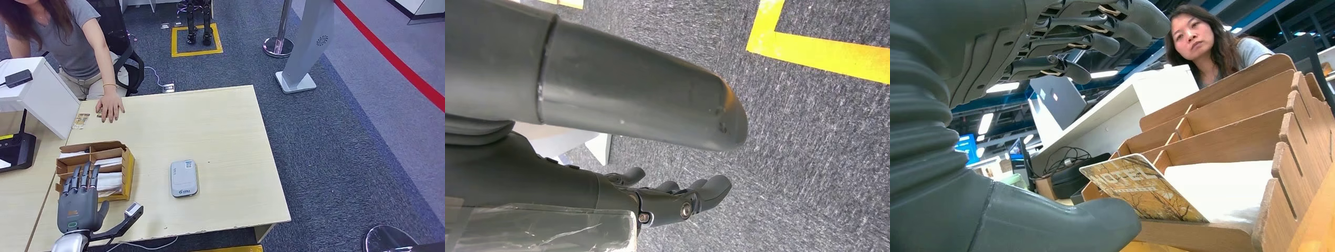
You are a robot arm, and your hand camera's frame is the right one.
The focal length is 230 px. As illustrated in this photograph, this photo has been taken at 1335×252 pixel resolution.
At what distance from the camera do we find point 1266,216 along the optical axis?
3.21 inches

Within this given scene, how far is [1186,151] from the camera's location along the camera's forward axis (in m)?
0.18

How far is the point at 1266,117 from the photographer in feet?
0.43

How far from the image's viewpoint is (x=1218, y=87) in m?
0.21

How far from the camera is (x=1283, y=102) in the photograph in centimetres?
15.8
